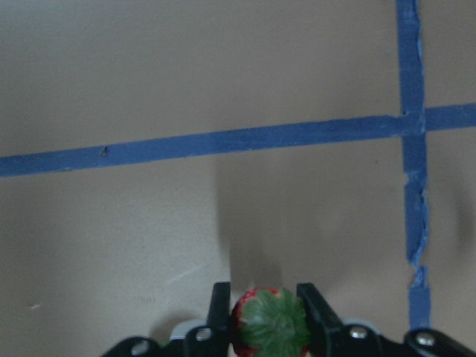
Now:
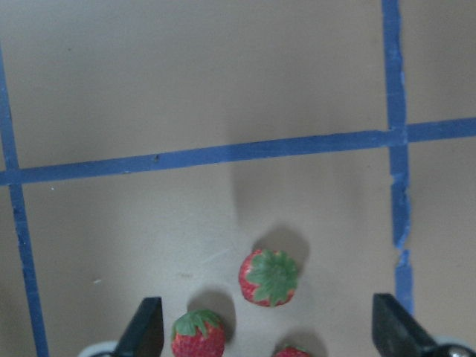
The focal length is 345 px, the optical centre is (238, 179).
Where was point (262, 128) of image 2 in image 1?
[242, 112]
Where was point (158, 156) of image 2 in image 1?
[106, 148]
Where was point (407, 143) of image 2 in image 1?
[426, 132]
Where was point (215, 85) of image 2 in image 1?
[180, 56]
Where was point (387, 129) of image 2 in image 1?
[400, 114]
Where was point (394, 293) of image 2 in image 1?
[408, 318]
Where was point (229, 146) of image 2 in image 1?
[199, 136]
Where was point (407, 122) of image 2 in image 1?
[425, 105]
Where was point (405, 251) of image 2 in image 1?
[422, 267]
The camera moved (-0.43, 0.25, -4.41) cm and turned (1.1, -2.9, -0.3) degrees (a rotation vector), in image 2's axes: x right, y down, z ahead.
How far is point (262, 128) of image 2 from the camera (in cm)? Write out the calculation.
Match in image 1: (242, 112)
Lens distortion: small
Corrected for the turn = (242, 112) rotated by (-1.1, 2.9, 0.3) degrees = (260, 119)
Parallax in y = 119 − 128 = -9 px, too small to triangulate
Depth by eye ≈ 19.8 cm
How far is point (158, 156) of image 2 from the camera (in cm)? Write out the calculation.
Match in image 1: (106, 148)
Lens distortion: small
Corrected for the turn = (106, 148) rotated by (-1.1, 2.9, 0.3) degrees = (126, 155)
Parallax in x = 126 − 158 = -32 px
Pixels from centre = 126 − 238 = -112 px
Depth = (focal length × move right − pixels from centre × move ahead) ÷ parallax = (345 × (-0.43) − (-112) × (-4.41)) ÷ (-32) = (-148.35 − 493.92) ÷ (-32) = -642.27 ÷ (-32) = 20.1 cm
